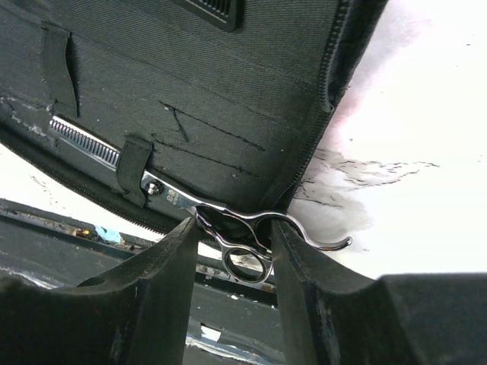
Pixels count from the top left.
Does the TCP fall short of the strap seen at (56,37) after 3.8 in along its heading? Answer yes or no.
no
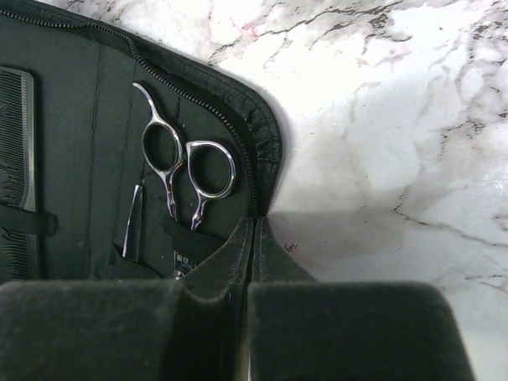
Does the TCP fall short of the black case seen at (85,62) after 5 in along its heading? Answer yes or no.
no
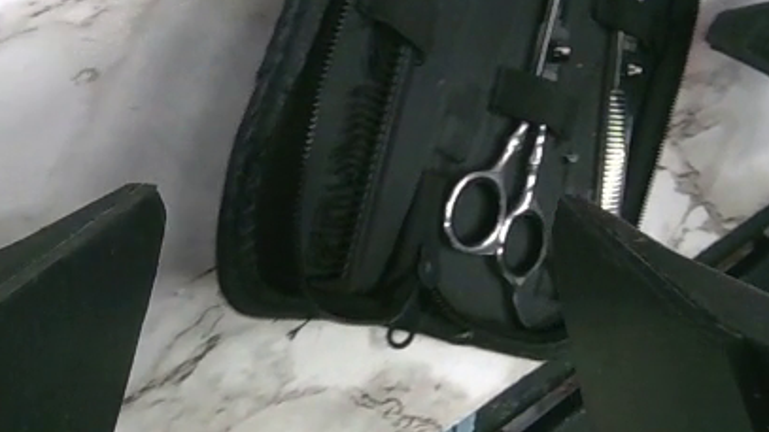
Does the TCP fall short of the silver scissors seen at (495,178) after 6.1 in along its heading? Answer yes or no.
no
